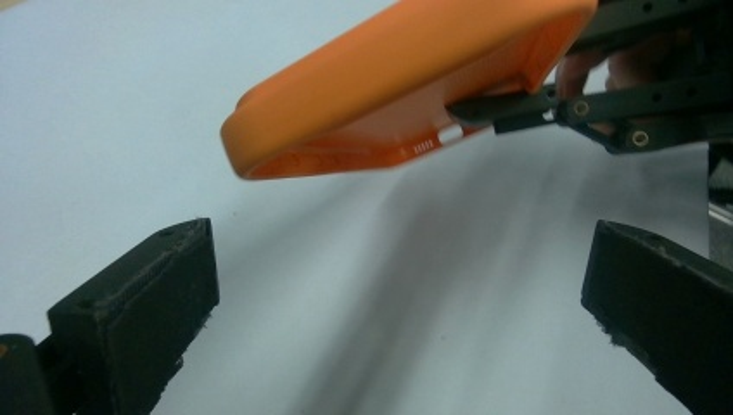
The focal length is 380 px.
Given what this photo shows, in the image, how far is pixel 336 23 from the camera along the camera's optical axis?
1.063 feet

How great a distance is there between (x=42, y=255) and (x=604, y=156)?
35.7cm

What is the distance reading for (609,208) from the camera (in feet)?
0.832

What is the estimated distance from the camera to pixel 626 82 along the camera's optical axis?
0.531 ft

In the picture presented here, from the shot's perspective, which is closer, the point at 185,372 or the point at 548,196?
the point at 185,372

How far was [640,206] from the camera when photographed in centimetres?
25.9

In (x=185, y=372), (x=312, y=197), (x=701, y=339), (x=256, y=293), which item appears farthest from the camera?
(x=312, y=197)

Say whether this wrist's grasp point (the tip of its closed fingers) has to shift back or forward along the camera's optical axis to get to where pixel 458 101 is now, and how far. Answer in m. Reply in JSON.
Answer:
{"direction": "forward", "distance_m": 0.030}

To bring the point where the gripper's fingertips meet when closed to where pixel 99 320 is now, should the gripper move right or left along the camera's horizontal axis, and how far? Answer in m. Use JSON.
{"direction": "left", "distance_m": 0.049}

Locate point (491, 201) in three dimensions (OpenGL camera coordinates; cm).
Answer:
(8.0, 0.4, -24.1)

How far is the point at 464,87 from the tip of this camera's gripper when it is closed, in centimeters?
5.6

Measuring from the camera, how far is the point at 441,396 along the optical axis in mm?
173

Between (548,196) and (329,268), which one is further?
(548,196)

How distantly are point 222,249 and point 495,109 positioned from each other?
0.148 meters

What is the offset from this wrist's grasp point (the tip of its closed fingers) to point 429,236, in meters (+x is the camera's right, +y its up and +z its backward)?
(0.027, -0.009, -0.106)

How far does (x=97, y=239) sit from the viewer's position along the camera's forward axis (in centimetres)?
18.8

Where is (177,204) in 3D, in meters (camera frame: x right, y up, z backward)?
(-0.104, 0.002, -0.206)

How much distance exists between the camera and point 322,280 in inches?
7.65

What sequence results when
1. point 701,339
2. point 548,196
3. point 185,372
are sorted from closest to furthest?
point 701,339 < point 185,372 < point 548,196

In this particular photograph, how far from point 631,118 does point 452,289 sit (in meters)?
0.114

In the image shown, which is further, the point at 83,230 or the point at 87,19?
the point at 87,19

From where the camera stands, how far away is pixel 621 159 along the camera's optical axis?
283mm

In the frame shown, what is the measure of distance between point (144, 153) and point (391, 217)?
0.496 feet

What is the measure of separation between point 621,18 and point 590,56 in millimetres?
16

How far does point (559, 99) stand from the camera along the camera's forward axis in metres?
0.140

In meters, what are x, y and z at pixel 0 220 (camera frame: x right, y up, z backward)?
(-0.183, -0.006, -0.186)

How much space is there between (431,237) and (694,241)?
0.602ft
